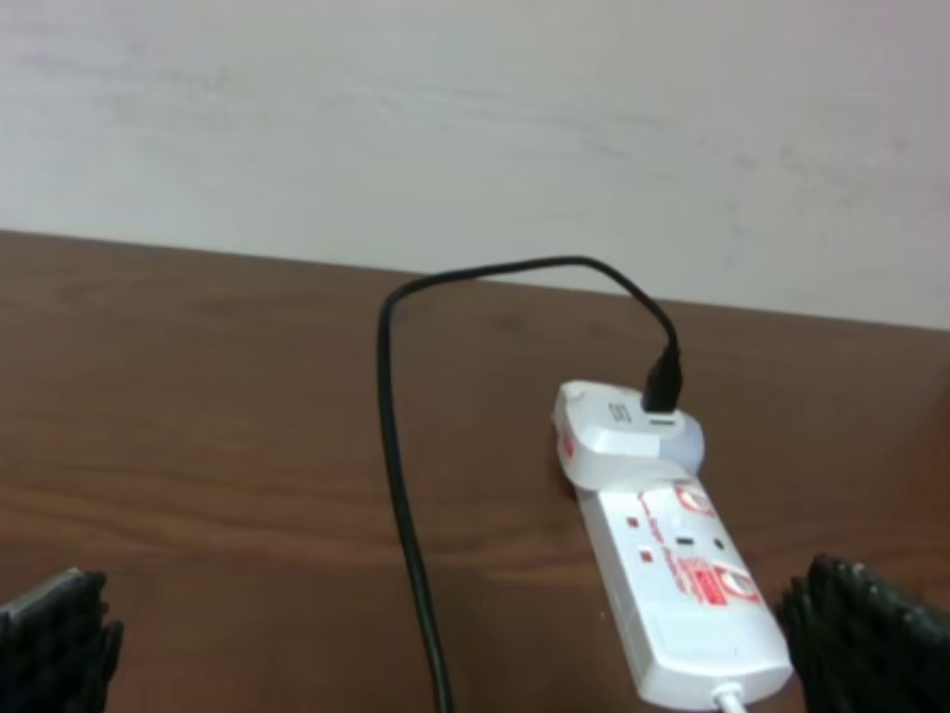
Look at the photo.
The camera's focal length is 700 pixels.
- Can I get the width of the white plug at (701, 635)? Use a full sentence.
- From the image, the width of the white plug at (701, 635) is estimated at 2.4 inches.
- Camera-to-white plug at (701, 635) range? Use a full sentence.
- The distance between the camera and the white plug at (701, 635) comes out to 10.7 inches.
